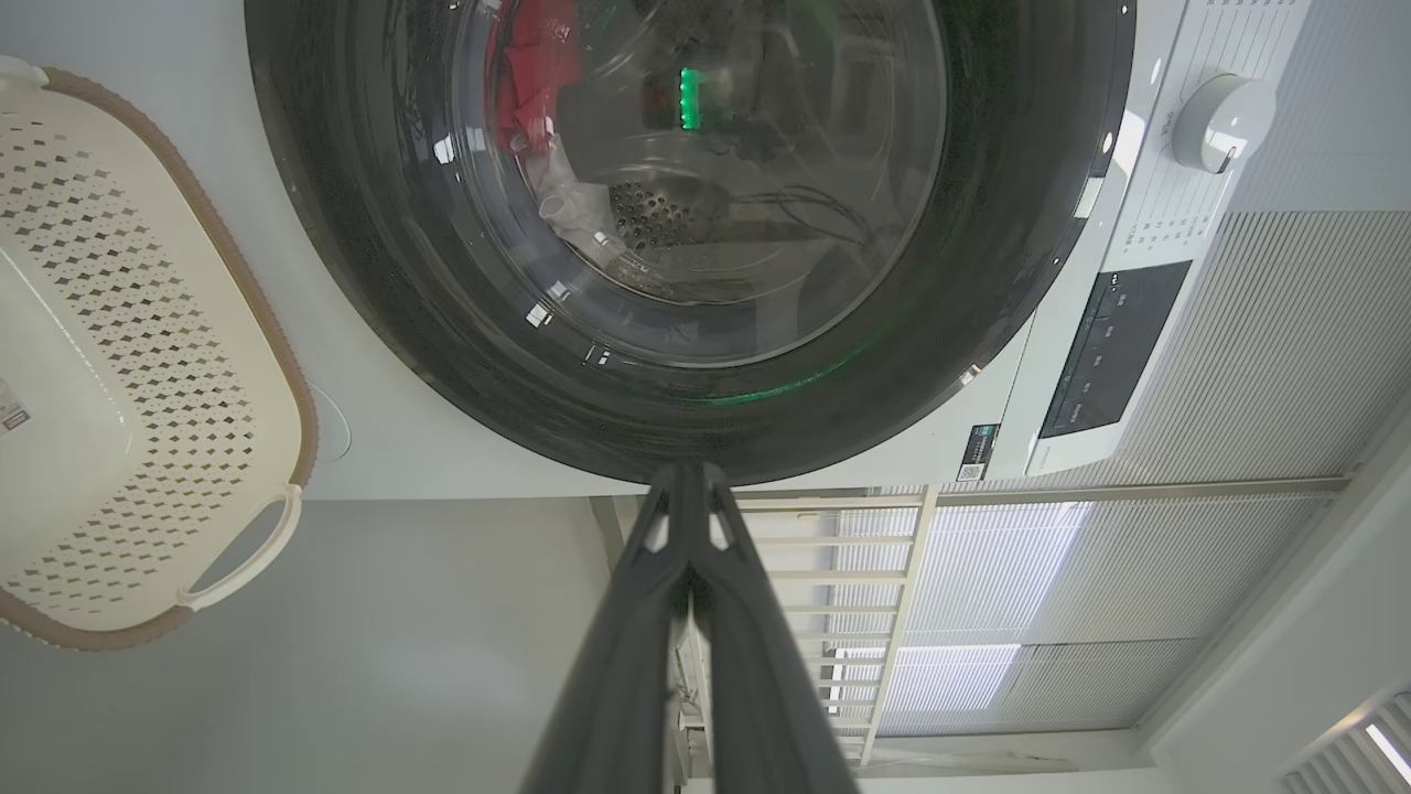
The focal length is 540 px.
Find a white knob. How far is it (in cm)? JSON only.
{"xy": [1227, 114], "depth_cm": 30.1}
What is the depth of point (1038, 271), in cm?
32.8
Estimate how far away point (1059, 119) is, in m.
0.284
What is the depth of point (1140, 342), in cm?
41.1
